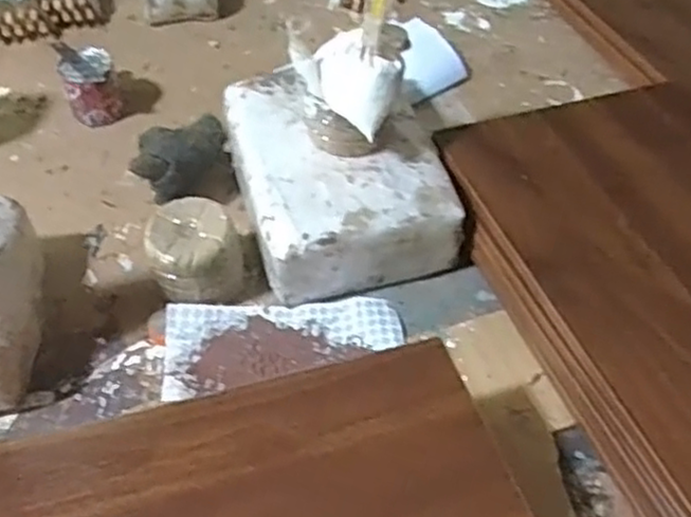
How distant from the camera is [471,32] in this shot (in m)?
1.112

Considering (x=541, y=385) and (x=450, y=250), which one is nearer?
(x=541, y=385)

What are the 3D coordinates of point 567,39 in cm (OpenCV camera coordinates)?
(32.9, -32.4, 109.9)

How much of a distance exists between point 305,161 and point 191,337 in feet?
0.701

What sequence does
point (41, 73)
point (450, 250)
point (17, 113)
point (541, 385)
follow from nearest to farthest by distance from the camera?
1. point (541, 385)
2. point (450, 250)
3. point (17, 113)
4. point (41, 73)

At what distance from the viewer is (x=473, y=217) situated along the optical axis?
76.4cm

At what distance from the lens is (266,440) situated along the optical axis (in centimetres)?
51.6

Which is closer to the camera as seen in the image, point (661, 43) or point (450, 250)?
point (450, 250)

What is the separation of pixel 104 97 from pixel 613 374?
677mm

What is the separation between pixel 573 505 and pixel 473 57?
0.672 metres

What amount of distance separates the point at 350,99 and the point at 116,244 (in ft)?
1.041

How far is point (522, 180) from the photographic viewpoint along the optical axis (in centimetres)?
78.2

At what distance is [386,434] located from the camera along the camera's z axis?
0.514 m

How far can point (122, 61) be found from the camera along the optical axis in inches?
41.34

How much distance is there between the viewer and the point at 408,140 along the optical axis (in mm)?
814

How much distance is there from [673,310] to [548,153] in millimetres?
223

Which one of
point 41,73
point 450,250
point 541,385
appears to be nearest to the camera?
point 541,385

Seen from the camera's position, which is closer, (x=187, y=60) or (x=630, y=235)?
(x=630, y=235)

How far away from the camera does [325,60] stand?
0.719 metres

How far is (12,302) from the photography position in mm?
688

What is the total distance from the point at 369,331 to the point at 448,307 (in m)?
0.093

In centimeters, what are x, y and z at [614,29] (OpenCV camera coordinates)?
(40.0, -34.2, 110.6)

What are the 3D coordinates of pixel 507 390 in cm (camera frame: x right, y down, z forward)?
(15.3, 12.5, 70.4)
